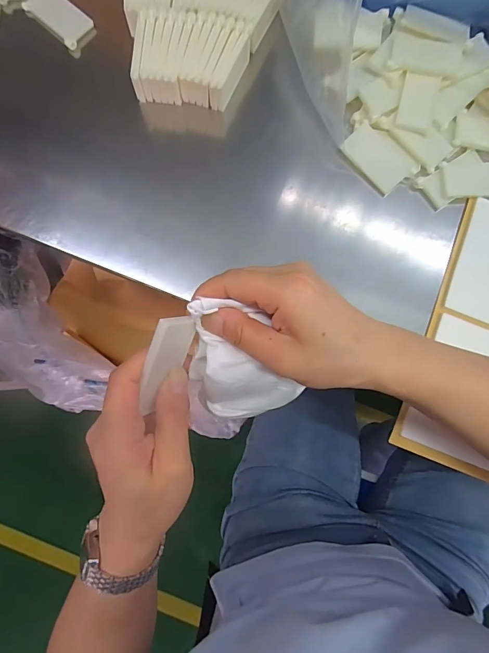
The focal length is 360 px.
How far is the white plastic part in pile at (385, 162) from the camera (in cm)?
39.1
